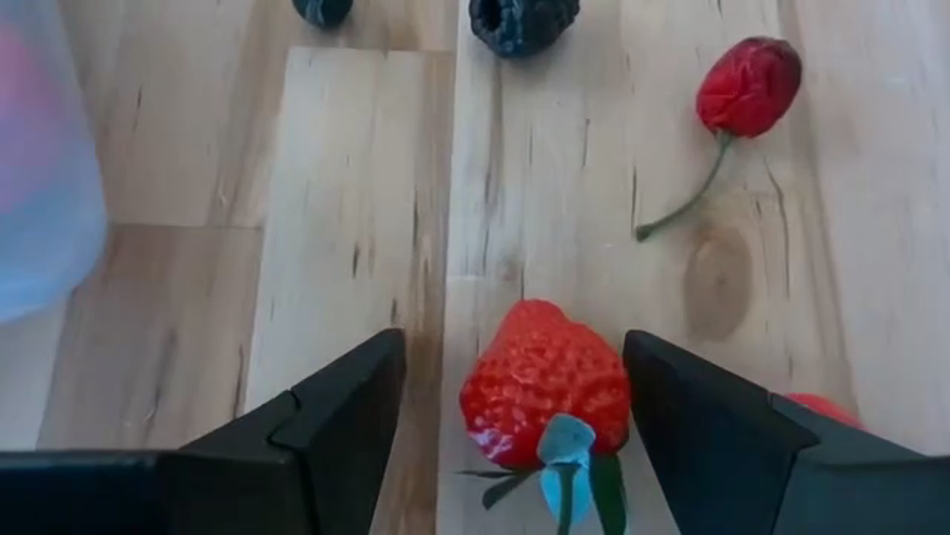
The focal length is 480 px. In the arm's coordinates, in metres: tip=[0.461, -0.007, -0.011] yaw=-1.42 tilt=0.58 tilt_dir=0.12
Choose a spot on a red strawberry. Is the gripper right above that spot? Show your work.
Red strawberry: pixel (542, 382)
Where the gripper would land: (523, 355)
Error right in the picture ≈ 0.001 m
Error up in the picture ≈ -0.006 m
Picture right, in the arm's axes = (cos(yaw), sin(yaw)) = (cos(-1.42), sin(-1.42)) = (0.150, -0.989)
Picture up, in the arm's axes = (-sin(yaw), cos(yaw)) = (0.989, 0.150)
Move = error right × picture right + error up × picture up = 0.001 × (0.150, -0.989) + (-0.006) × (0.989, 0.150) = (-0.006, -0.002) m
New position = tip + move = (0.461, -0.007) + (-0.006, -0.002) = (0.455, -0.009) m
Length of the move = √((-0.006)² + (-0.002)²) = 0.006 m
Lined up (within 0.02 m)? 0.006 < 0.02, so yes
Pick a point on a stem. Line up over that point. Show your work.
Stem: pixel (723, 159)
Where the gripper would land: (523, 355)
Error right in the picture ≈ 0.053 m
Error up in the picture ≈ 0.050 m
Picture right, in the arm's axes = (cos(yaw), sin(yaw)) = (cos(-1.42), sin(-1.42)) = (0.150, -0.989)
Picture up, in the arm's axes = (-sin(yaw), cos(yaw)) = (0.989, 0.150)
Move = error right × picture right + error up × picture up = 0.053 × (0.150, -0.989) + 0.050 × (0.989, 0.150) = (0.057, -0.045) m
New position = tip + move = (0.461, -0.007) + (0.057, -0.045) = (0.518, -0.052) m
Length of the move = √(0.057² + (-0.045)²) = 0.073 m
Lined up already (within 0.02 m)? 0.073 ≥ 0.02, so no
